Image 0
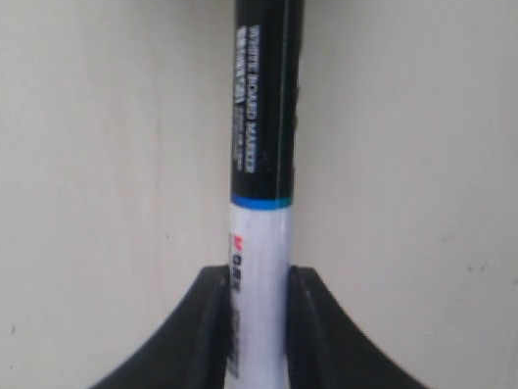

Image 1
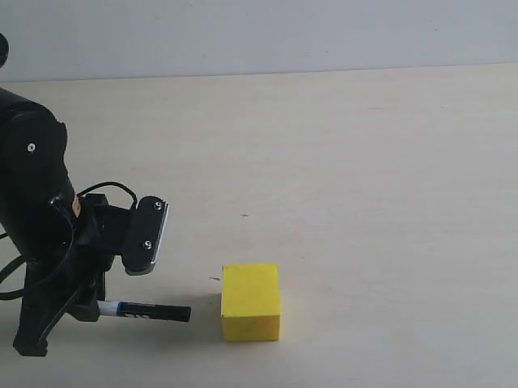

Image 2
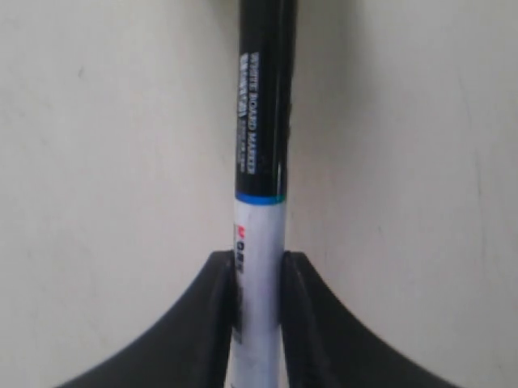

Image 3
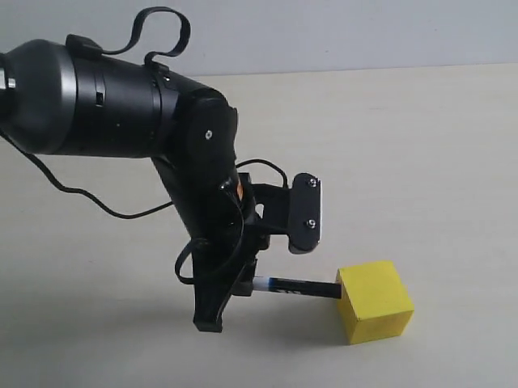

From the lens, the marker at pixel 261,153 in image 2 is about 0.10 m away.
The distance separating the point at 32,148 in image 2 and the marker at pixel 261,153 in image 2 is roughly 0.12 m.
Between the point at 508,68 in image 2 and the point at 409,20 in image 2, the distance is 0.04 m.
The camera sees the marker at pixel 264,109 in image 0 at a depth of 0.10 m.
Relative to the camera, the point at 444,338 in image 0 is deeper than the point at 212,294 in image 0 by 0.08 m.
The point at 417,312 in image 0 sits 0.18 m from the camera.
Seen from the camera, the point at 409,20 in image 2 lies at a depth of 0.15 m.
